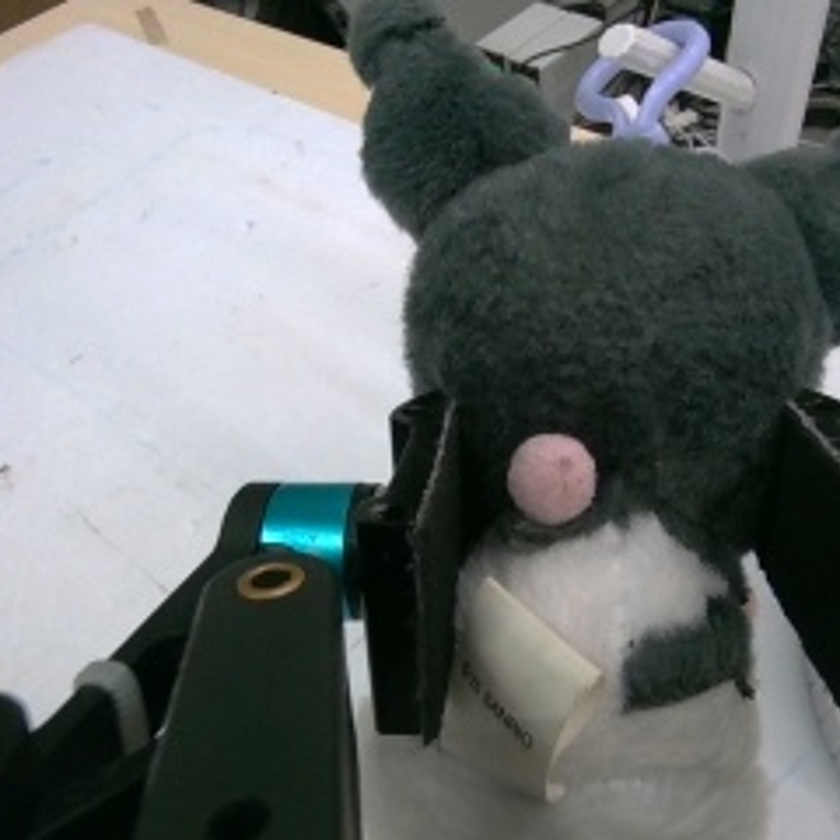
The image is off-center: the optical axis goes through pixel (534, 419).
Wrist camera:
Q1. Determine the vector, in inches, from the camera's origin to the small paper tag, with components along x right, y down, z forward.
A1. (0.0, 1.1, 3.1)

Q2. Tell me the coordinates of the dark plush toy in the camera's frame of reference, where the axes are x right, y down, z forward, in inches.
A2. (0.5, -0.6, 3.3)

